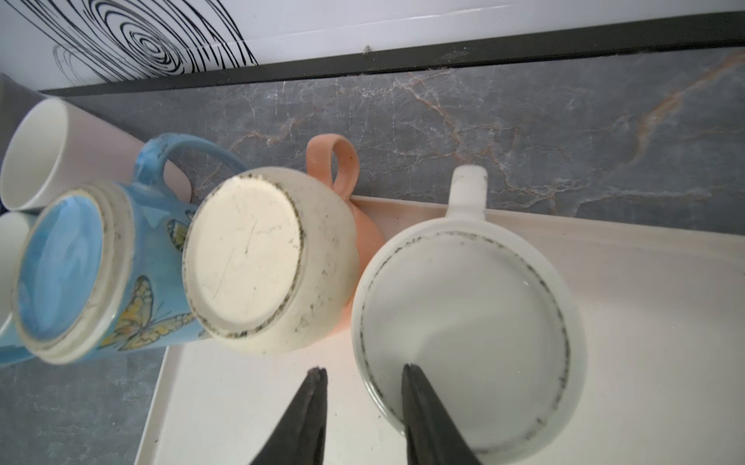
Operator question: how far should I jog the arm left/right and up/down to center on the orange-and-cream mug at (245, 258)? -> Left: 5.1 cm, up: 2.5 cm
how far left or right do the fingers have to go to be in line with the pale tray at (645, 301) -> Right: 14.9 cm
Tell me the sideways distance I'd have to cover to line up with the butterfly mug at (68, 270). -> Left: 13.4 cm
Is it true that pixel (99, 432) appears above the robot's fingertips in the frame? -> No
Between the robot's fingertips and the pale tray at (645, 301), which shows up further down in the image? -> The robot's fingertips
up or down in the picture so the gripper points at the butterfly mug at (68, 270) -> Up
